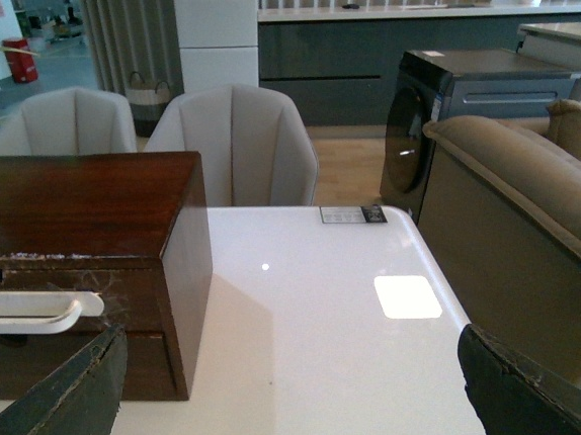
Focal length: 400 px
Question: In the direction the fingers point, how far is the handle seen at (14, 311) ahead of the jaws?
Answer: 219 mm more.

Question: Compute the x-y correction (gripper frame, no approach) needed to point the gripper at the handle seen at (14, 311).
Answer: You'd move 237 mm to the left and 170 mm down.

